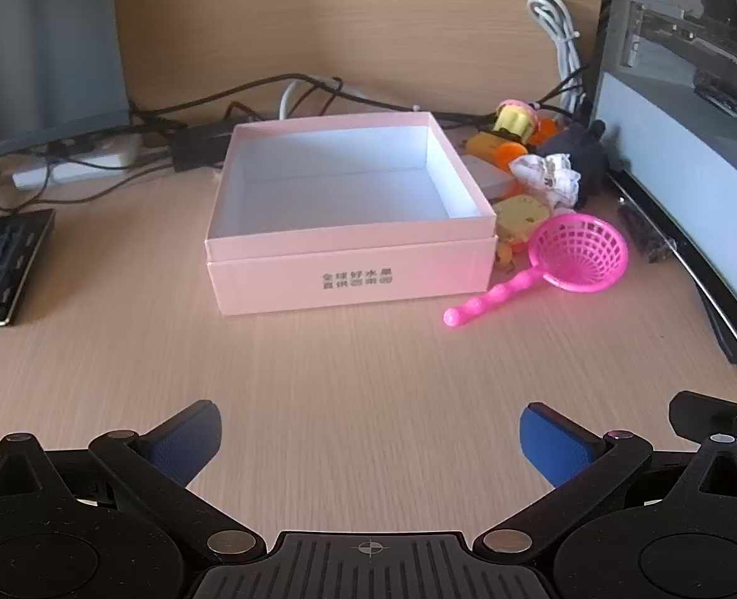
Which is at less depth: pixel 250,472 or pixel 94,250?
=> pixel 250,472
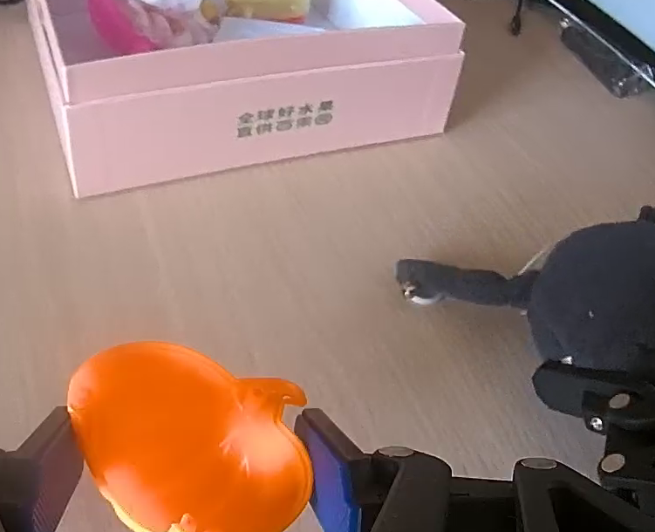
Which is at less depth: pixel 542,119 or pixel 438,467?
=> pixel 438,467
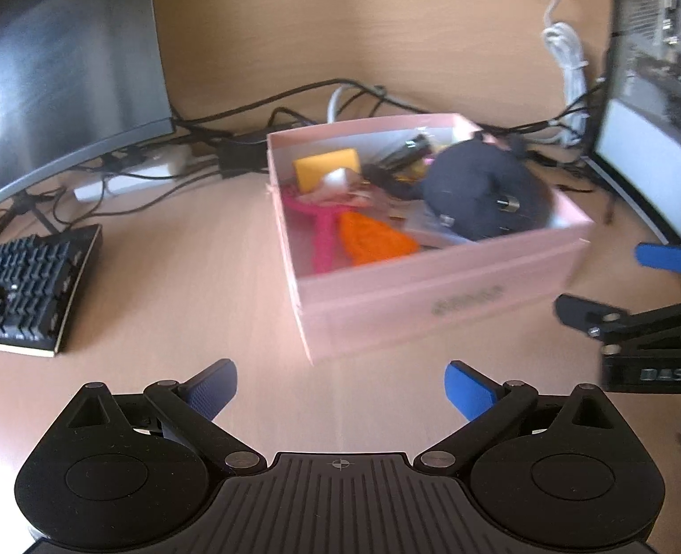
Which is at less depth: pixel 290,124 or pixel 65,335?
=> pixel 65,335
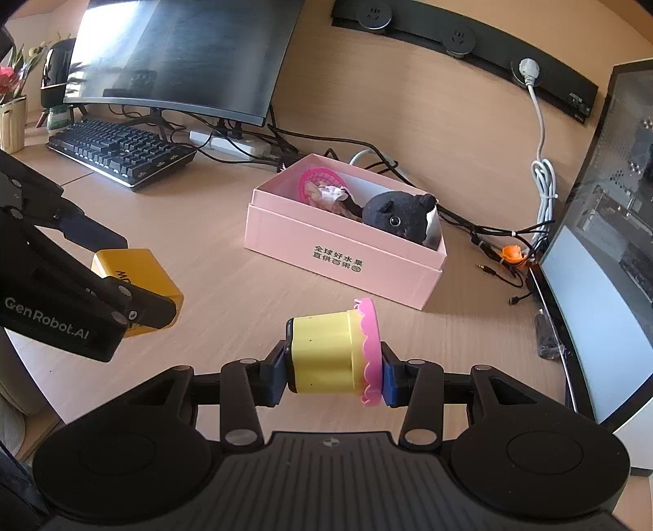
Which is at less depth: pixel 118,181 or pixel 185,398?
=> pixel 185,398
